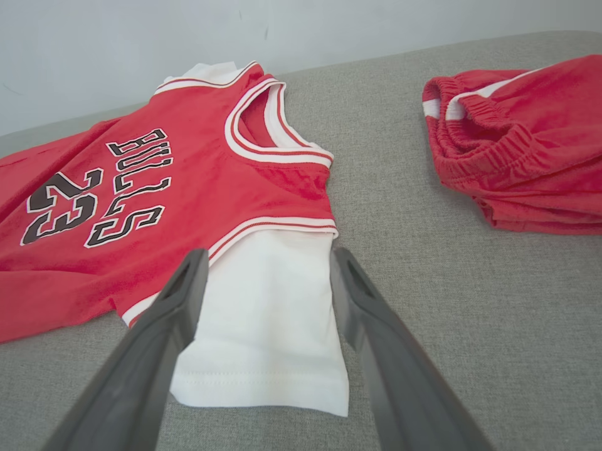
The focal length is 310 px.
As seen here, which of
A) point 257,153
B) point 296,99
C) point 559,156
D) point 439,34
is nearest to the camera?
point 559,156

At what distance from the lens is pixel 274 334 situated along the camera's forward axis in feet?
0.56

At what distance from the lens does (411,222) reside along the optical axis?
208 millimetres

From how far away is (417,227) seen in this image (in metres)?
0.20

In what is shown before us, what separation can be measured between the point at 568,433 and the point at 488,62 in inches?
12.53

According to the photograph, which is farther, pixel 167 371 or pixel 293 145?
pixel 293 145

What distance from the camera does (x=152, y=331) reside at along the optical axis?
70 millimetres

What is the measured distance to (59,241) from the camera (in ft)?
0.82

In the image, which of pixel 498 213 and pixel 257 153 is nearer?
pixel 498 213

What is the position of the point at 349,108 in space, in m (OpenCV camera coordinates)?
(0.046, -0.111, 0.295)

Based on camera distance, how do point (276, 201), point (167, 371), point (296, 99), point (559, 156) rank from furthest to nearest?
point (296, 99), point (276, 201), point (559, 156), point (167, 371)

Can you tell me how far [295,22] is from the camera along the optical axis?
0.46m

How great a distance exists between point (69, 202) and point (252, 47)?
37.5 cm

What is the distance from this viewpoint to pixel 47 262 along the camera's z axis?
0.789ft

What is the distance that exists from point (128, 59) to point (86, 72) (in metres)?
0.10

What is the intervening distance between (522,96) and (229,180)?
8.42 inches

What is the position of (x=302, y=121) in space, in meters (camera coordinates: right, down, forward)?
(0.001, -0.100, 0.295)

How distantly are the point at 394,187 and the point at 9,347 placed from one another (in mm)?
313

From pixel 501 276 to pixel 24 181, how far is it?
452 millimetres

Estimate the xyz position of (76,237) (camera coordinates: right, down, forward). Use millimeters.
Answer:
(-193, 10, 249)

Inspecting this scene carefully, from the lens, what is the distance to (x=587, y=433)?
0.14 metres

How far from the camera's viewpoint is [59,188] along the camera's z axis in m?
0.29

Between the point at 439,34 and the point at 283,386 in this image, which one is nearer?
the point at 283,386
